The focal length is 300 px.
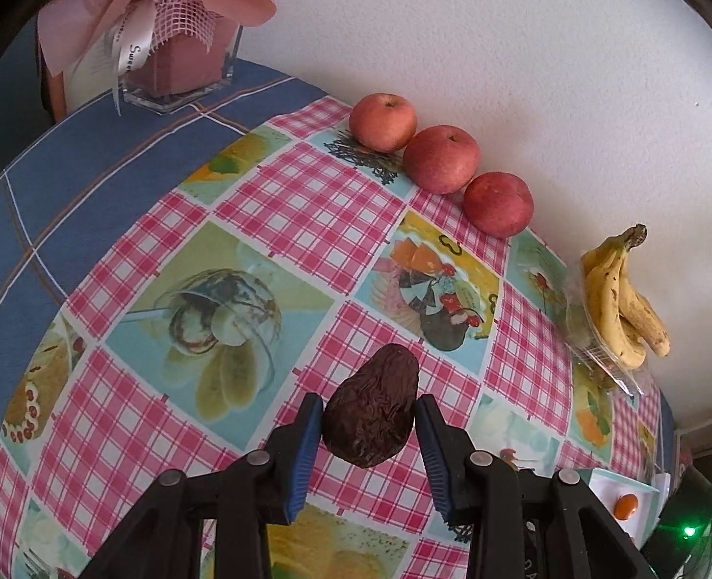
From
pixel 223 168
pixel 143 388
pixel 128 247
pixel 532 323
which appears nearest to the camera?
pixel 143 388

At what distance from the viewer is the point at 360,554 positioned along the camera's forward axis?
13.0 centimetres

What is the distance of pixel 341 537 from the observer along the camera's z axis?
133 mm

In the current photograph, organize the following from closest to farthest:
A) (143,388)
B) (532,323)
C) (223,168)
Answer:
(143,388) → (223,168) → (532,323)

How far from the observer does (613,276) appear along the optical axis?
21.4 centimetres

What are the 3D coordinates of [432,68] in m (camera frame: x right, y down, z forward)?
(0.085, -0.264, 0.278)

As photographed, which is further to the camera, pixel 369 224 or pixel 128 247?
pixel 369 224

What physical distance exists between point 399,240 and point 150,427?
0.23 metres

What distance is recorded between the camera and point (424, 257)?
0.813 ft

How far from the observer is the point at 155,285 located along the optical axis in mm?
167

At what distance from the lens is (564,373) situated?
25.2 cm

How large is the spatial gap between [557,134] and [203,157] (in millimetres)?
373

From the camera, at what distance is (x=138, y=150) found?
21.1cm

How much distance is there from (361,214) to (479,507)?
22.5 centimetres

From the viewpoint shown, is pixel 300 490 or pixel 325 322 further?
pixel 325 322

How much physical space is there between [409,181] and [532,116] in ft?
0.57

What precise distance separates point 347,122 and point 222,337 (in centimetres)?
28.6

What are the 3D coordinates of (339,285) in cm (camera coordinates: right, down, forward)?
(-1.2, -0.3, 21.0)

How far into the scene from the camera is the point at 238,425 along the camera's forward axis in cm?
14.8

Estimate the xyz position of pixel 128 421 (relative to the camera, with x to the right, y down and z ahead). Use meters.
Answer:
(-0.133, 0.071, 0.125)

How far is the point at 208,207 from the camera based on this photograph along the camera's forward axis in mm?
206

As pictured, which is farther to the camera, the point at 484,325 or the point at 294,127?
the point at 294,127

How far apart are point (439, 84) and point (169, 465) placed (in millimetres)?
429
